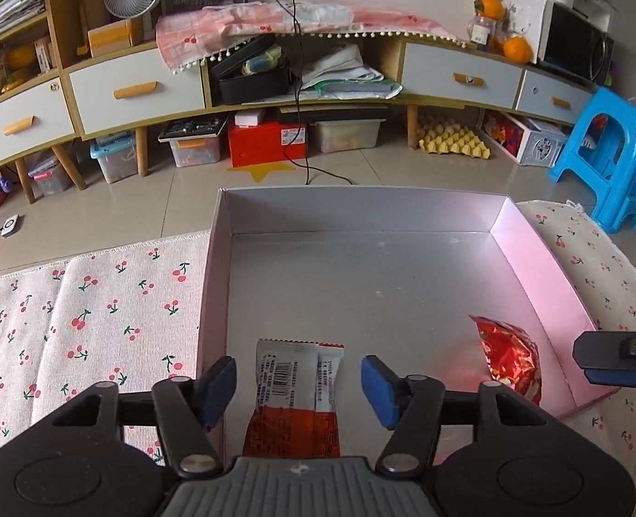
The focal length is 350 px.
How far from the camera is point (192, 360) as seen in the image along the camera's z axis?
7.67 inches

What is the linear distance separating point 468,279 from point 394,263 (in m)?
0.06

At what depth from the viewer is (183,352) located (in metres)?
0.20

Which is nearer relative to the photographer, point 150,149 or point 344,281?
point 344,281

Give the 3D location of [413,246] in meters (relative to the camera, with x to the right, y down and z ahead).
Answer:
(0.080, -0.011, 0.280)

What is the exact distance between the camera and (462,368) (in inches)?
7.99

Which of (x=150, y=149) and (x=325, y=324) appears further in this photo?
(x=150, y=149)

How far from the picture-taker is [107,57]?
640 mm

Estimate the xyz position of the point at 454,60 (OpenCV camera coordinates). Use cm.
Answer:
(41.7, -60.3, 85.9)

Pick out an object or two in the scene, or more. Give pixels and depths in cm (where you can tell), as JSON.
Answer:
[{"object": "cherry-print cloth", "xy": [71, 310], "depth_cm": 21.0}, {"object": "blue plastic stool", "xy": [615, 153]}, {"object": "long cabinet", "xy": [135, 93], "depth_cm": 72.9}, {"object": "red foil snack bag", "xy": [511, 362], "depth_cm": 17.2}, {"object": "shallow silver box", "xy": [394, 255], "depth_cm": 27.1}]

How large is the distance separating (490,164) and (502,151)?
0.18m

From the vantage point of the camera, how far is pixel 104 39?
61.1cm

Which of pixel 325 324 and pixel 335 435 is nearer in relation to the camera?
pixel 335 435

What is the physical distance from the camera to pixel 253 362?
19.6 centimetres

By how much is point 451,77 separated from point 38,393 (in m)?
1.15

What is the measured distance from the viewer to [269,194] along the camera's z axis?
0.25 meters

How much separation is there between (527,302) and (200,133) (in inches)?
34.21

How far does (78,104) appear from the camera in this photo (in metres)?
0.69
